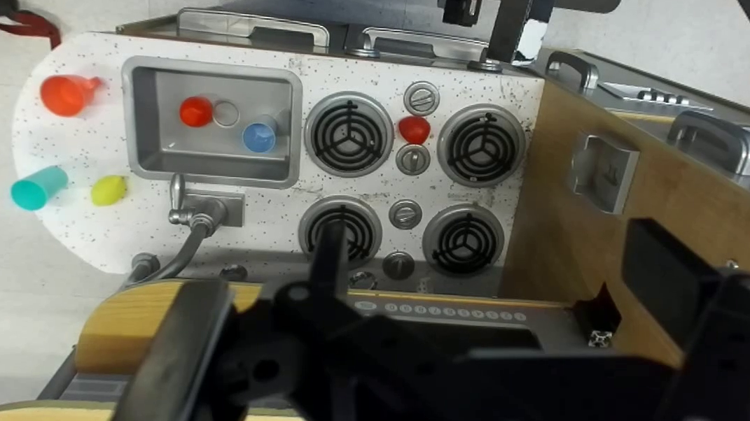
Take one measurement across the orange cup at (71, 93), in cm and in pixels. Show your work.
Physical span ≈ 5.5 cm
Edge pixels: (71, 75), (71, 116)
Apparent span = 116 − 75 = 41 px
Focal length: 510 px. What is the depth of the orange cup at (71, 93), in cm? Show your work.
Distance from the camera = focal length × physical span / apparent span = 510 × 5.5 / 41 = 68.4 cm
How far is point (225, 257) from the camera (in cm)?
81.3
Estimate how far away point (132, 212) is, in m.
0.780
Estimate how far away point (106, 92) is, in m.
0.730
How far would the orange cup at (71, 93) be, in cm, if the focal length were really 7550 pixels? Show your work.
Distance from the camera = focal length × physical span / apparent span = 7550 × 5.5 / 41 = 1012.8 cm
